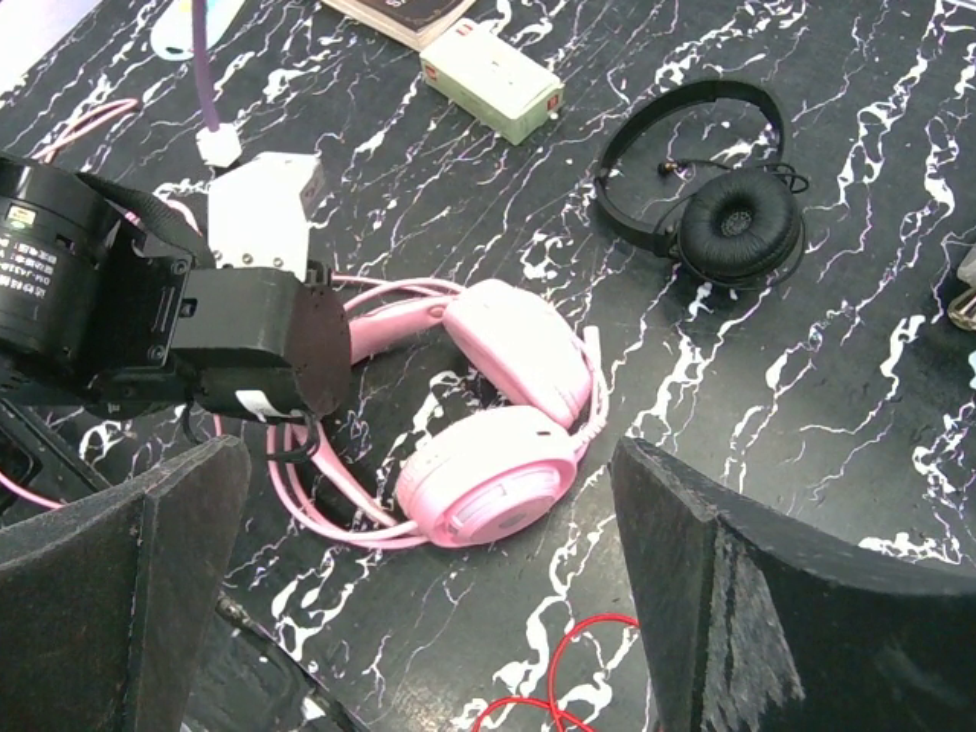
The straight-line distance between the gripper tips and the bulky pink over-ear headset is 206 mm.
